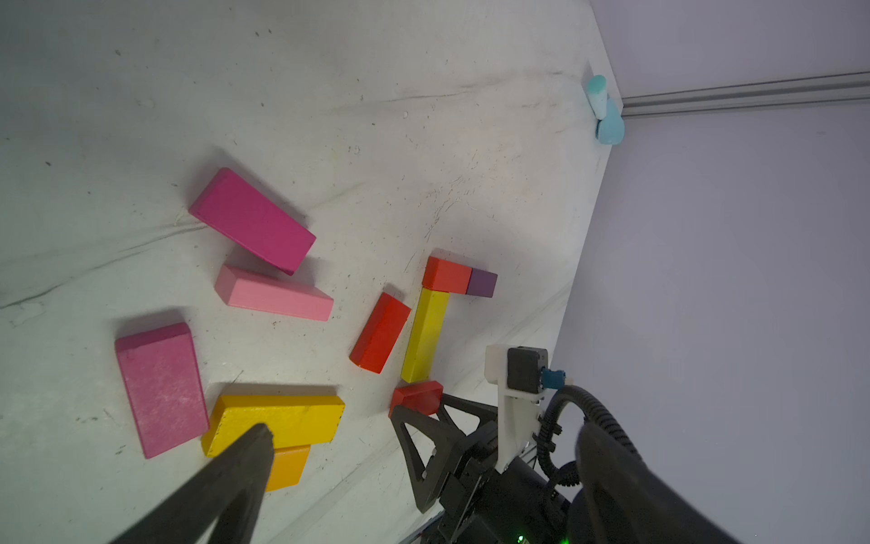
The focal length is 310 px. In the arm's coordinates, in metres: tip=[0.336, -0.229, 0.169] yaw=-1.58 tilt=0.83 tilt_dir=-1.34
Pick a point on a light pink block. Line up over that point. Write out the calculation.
Light pink block: at (275, 294)
Where the gripper would land: (274, 317)
Offset right in the image ≈ 0.002 m
Offset up in the image ≈ 0.012 m
Image right, in the arm's axes = (cos(yaw), sin(yaw)) = (cos(-1.58), sin(-1.58)) = (-0.009, -1.000)
Image up, in the arm's axes = (-sin(yaw), cos(yaw)) = (1.000, -0.009)
Move = offset right × image right + offset up × image up = 0.002 × (-0.009, -1.000) + 0.012 × (1.000, -0.009) = (0.012, -0.002) m
Target = tip + move = (0.336, -0.229) + (0.012, -0.002) = (0.348, -0.231) m
Distance to move = √(0.012² + (-0.002)²) = 0.012 m
Lined up before moving (within 0.02 m)? 0.012 < 0.02, so yes
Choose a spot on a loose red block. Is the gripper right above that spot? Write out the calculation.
Loose red block: at (382, 332)
Where the gripper would land: (274, 317)
Offset right in the image ≈ 0.088 m
Offset up in the image ≈ -0.048 m
Image right, in the arm's axes = (cos(yaw), sin(yaw)) = (cos(-1.58), sin(-1.58)) = (-0.009, -1.000)
Image up, in the arm's axes = (-sin(yaw), cos(yaw)) = (1.000, -0.009)
Move = offset right × image right + offset up × image up = 0.088 × (-0.009, -1.000) + (-0.048) × (1.000, -0.009) = (-0.049, -0.088) m
Target = tip + move = (0.336, -0.229) + (-0.049, -0.088) = (0.287, -0.317) m
Distance to move = √((-0.049)² + (-0.088)²) = 0.101 m
Lined up (within 0.02 m)? 0.101 ≥ 0.02, so no
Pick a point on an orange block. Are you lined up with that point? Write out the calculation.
Orange block: at (287, 466)
Where the gripper would land: (274, 317)
Offset right in the image ≈ -0.001 m
Offset up in the image ≈ -0.115 m
Image right, in the arm's axes = (cos(yaw), sin(yaw)) = (cos(-1.58), sin(-1.58)) = (-0.009, -1.000)
Image up, in the arm's axes = (-sin(yaw), cos(yaw)) = (1.000, -0.009)
Move = offset right × image right + offset up × image up = -0.001 × (-0.009, -1.000) + (-0.115) × (1.000, -0.009) = (-0.115, 0.002) m
Target = tip + move = (0.336, -0.229) + (-0.115, 0.002) = (0.221, -0.227) m
Distance to move = √((-0.115)² + 0.002²) = 0.115 m
Lined up (within 0.02 m)? 0.115 ≥ 0.02, so no
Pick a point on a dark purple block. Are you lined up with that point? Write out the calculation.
Dark purple block: at (482, 282)
Where the gripper would land: (274, 317)
Offset right in the image ≈ 0.236 m
Offset up in the image ≈ -0.043 m, after correcting for the viewing angle (in raw pixels, the point is above the landing spot)
Image right, in the arm's axes = (cos(yaw), sin(yaw)) = (cos(-1.58), sin(-1.58)) = (-0.009, -1.000)
Image up, in the arm's axes = (-sin(yaw), cos(yaw)) = (1.000, -0.009)
Move = offset right × image right + offset up × image up = 0.236 × (-0.009, -1.000) + (-0.043) × (1.000, -0.009) = (-0.045, -0.236) m
Target = tip + move = (0.336, -0.229) + (-0.045, -0.236) = (0.291, -0.465) m
Distance to move = √((-0.045)² + (-0.236)²) = 0.240 m
Lined up (within 0.02 m)? 0.240 ≥ 0.02, so no
